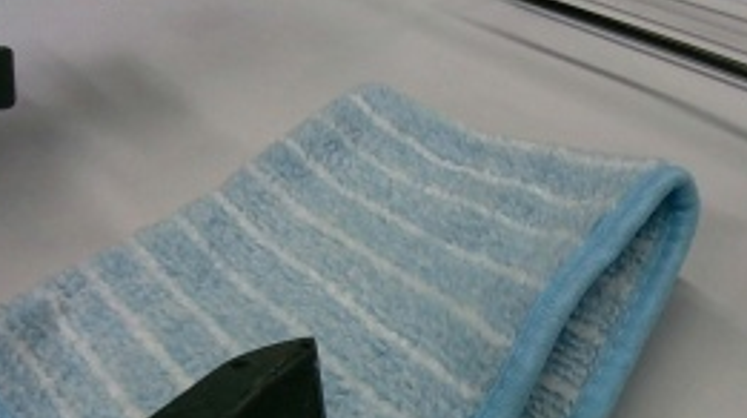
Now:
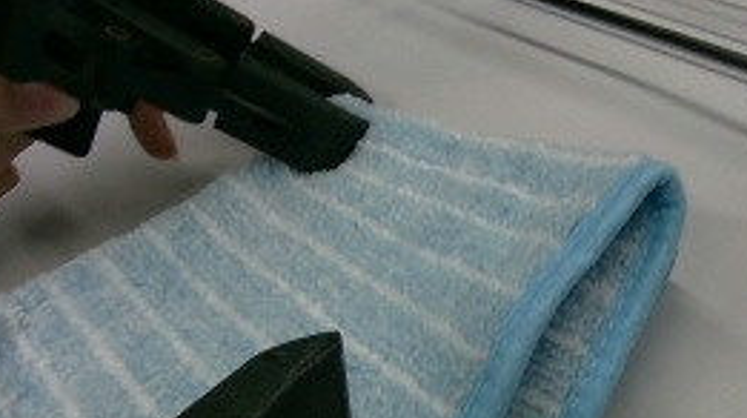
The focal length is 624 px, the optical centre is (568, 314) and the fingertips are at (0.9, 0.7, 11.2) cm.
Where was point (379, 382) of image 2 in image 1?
[408, 366]
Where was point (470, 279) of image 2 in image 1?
[497, 272]
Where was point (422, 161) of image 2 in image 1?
[447, 161]
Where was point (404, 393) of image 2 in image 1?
[432, 376]
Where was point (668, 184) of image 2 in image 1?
[684, 188]
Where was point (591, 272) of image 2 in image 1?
[610, 267]
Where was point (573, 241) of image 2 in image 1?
[595, 239]
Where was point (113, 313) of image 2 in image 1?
[150, 299]
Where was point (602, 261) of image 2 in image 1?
[621, 258]
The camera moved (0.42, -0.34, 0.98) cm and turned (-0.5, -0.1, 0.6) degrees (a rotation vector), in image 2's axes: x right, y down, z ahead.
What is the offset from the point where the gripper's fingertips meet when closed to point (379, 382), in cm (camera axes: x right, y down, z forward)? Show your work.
Match in image 1: (408, 366)
Lens distortion: small
Without the rotation = (408, 366) rotated by (0.5, 0.1, -0.6) degrees = (410, 362)
Shift in x = 410 − 379 = 31 px
Pixels from centre = 410 − 568 = -158 px
Depth = (focal length × move right − pixels from centre × move ahead) / shift = (624 × 0.42 − (-158) × 0.98) / 31 = (262.08 − (-154.84)) / 31 = 416.92 / 31 = 13.4 cm
Right of the camera = (x − centre x) × depth / focal length = (379 − 568) × 13.4 / 624 = -4.1 cm
Down from the camera = (y − centre y) × depth / focal length = (382 − 314) × 13.4 / 624 = 1.5 cm
Offset = (right, down, depth) − fingertips = (-4.1, 1.5, 13.4) − (0.9, 0.7, 11.2) = (-5.0, 0.8, 2.2) cm
Would closing now pinch that exact spot? no
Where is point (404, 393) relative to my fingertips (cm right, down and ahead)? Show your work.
Match in image 1: (432, 376)
Lens distortion: small
Without the rotation = (432, 376) rotated by (0.5, 0.1, -0.6) degrees = (434, 372)
Shift in x = 434 − 404 = 30 px
Pixels from centre = 434 − 568 = -134 px
Depth = (focal length × move right − pixels from centre × move ahead) / shift = (624 × 0.42 − (-134) × 0.98) / 30 = (262.08 − (-131.32)) / 30 = 393.4 / 30 = 13.1 cm
Right of the camera = (x − centre x) × depth / focal length = (404 − 568) × 13.1 / 624 = -3.4 cm
Down from the camera = (y − centre y) × depth / focal length = (393 − 314) × 13.1 / 624 = 1.7 cm
Offset = (right, down, depth) − fingertips = (-3.4, 1.7, 13.1) − (0.9, 0.7, 11.2) = (-4.3, 1.0, 1.9) cm
Would closing now pinch that exact spot? maybe
